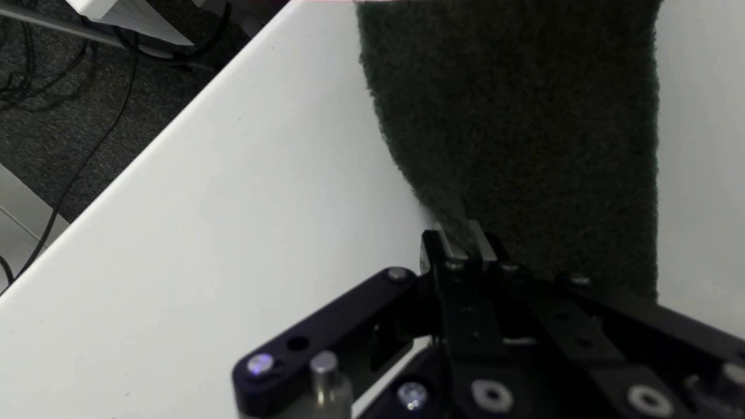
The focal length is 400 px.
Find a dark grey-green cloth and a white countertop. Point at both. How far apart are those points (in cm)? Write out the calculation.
Dark grey-green cloth: at (535, 128), depth ≈ 15.5 cm
White countertop: at (203, 244), depth ≈ 17.8 cm
Offset in the image plane ≈ 14.6 cm
Depth offset = 17.8 - 15.5 = 2.3 cm
Straight-line distance = √(offset in the image plane² + depth offset²) = √(14.6² + 2.3²) = 14.8 cm
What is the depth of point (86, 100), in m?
1.05
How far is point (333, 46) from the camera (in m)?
0.15
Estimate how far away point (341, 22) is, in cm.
15.3
